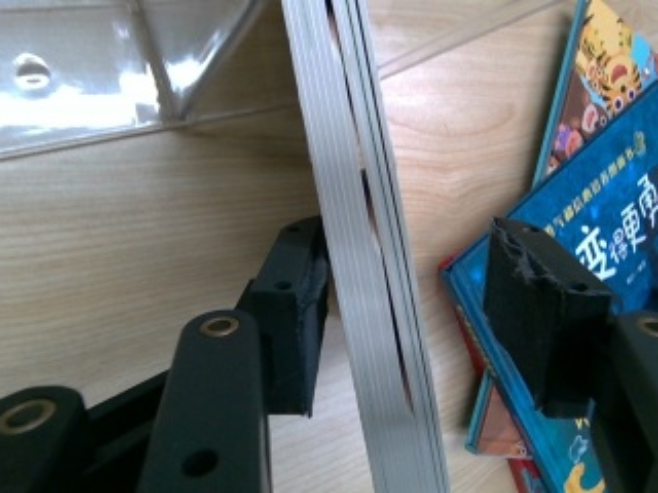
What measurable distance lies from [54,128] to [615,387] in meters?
0.179

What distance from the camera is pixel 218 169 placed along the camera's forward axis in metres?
0.184

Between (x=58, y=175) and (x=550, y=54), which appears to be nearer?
(x=58, y=175)

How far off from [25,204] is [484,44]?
0.738 feet

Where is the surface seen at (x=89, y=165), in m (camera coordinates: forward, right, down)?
(0.165, -0.085, -0.029)

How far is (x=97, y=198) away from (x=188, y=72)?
5.8 centimetres

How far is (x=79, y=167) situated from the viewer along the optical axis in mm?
164

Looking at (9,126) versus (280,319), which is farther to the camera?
(9,126)

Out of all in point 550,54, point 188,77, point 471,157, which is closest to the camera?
point 188,77

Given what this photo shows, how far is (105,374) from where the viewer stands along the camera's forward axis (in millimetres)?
172

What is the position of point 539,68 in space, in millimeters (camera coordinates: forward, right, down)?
(256, 126, -106)

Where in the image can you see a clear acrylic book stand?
(83,83)

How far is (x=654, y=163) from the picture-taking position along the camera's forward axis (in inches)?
10.45

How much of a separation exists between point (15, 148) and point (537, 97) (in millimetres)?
256

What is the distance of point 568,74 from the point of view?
9.46 inches

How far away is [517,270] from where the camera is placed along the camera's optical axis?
85 mm

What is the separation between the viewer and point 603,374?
0.229ft

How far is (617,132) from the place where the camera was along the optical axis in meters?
0.247
